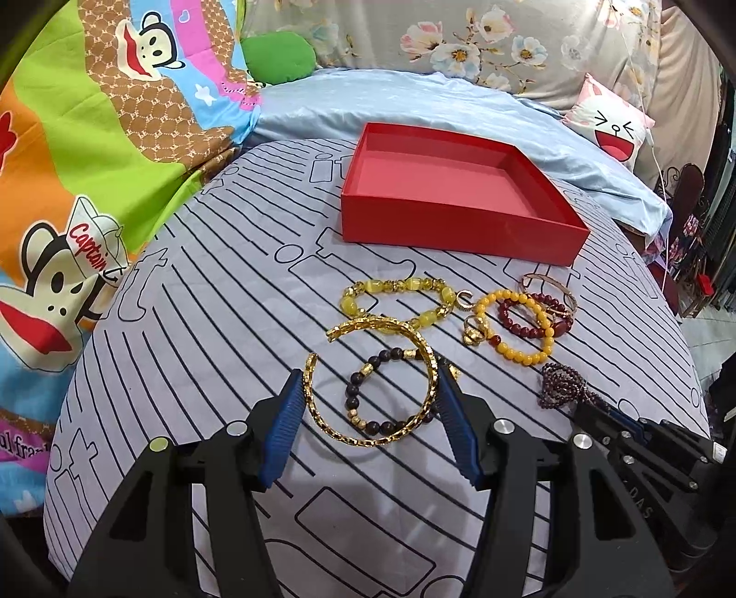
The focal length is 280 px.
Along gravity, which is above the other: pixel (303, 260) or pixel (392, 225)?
It's pixel (392, 225).

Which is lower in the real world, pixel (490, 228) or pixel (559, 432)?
Pixel (559, 432) is lower.

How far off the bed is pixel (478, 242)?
Its height is 1.6 centimetres.

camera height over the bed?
The camera is at 16.4 centimetres.

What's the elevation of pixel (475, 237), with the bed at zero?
It's 2.2 centimetres up.

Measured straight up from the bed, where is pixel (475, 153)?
It's 2.0 centimetres up.

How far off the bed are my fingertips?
The tips are 4.1 centimetres up.

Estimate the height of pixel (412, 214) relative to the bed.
Its height is 3.8 centimetres.

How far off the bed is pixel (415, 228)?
Its height is 2.4 centimetres.

